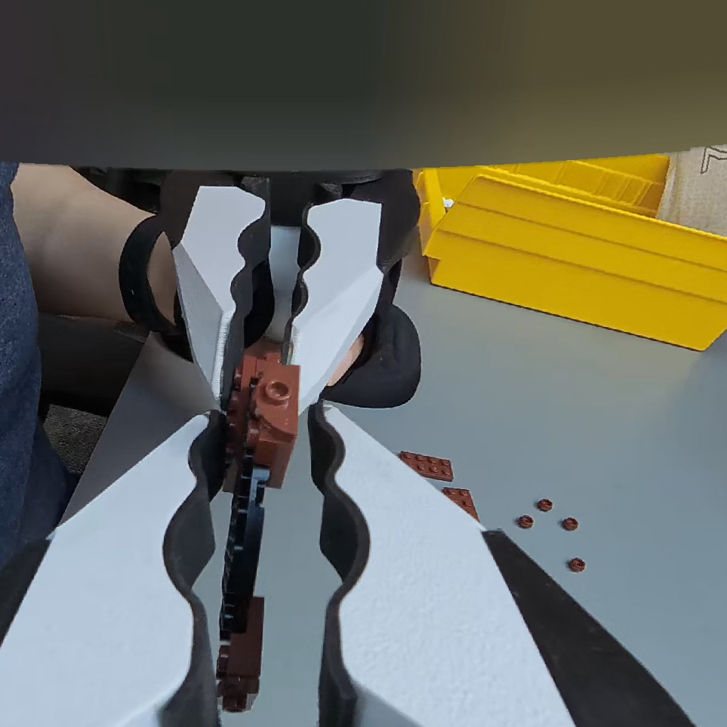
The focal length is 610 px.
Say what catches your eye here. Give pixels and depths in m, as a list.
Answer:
- yellow bin [586, 252]: 0.559 m

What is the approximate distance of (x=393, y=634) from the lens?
0.074 metres

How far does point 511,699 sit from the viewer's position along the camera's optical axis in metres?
0.067

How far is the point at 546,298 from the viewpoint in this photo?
0.588m

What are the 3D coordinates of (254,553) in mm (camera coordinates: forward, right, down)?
(121, -23, 41)

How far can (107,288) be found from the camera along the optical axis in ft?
1.134

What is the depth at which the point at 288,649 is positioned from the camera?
0.829ft

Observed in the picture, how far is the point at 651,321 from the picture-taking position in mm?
603

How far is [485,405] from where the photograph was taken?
1.496ft

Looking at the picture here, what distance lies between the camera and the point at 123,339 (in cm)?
47.5

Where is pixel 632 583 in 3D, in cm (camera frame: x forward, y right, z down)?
(35.4, 15.0, 12.8)
